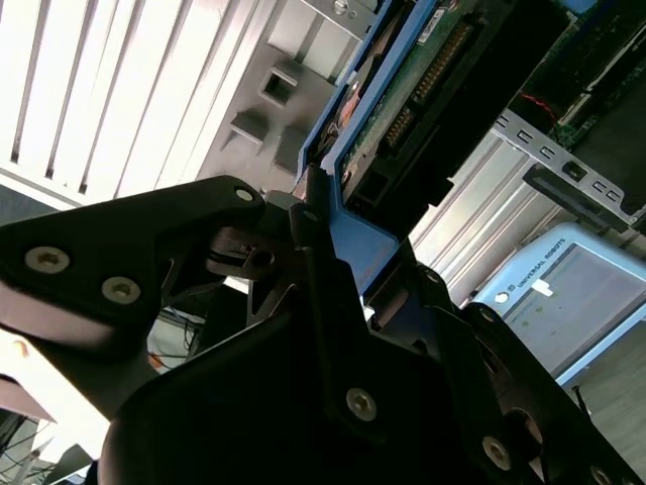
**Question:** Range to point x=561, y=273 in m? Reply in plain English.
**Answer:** The depth of point x=561, y=273 is 0.501 metres.

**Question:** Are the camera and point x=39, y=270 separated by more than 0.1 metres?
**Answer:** nope

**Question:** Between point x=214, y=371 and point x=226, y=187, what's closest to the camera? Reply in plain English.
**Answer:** From the camera's viewpoint, the closer of point x=214, y=371 and point x=226, y=187 is point x=214, y=371.

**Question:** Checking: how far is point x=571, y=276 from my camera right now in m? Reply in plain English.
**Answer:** The estimated depth of point x=571, y=276 from the camera is 0.503 metres.

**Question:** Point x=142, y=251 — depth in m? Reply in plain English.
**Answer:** From where the picture was taken, point x=142, y=251 is about 0.080 metres away.

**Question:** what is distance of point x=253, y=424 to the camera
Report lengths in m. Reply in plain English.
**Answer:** Looking through the camera, point x=253, y=424 is about 0.063 metres away.

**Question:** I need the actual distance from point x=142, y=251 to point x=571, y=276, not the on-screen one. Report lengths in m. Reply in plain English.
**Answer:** Taking depth into account, point x=142, y=251 and point x=571, y=276 are 0.553 metres apart.

